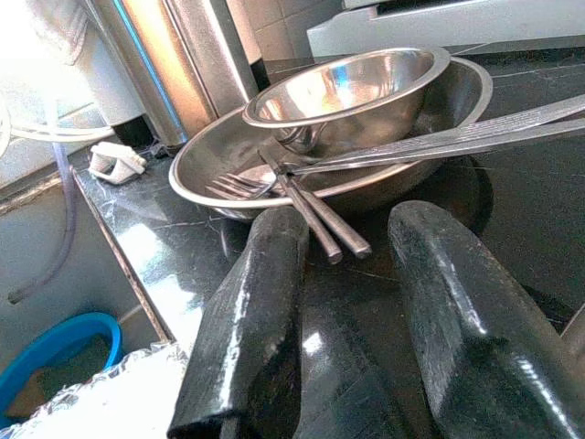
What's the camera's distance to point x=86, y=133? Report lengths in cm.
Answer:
About 43.3 cm.
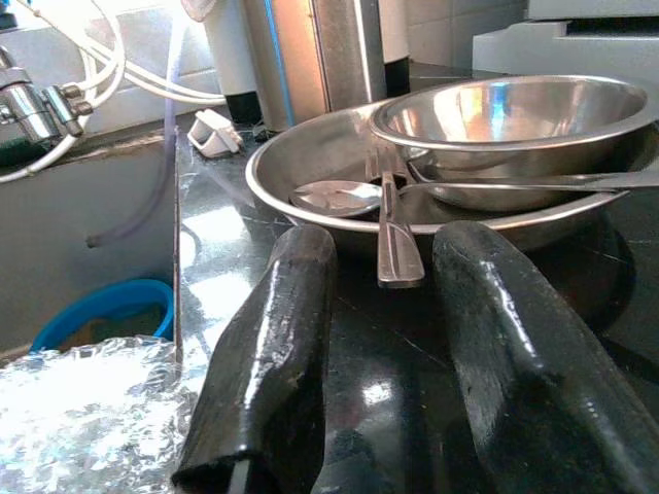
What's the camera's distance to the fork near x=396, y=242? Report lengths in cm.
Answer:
About 12.5 cm.
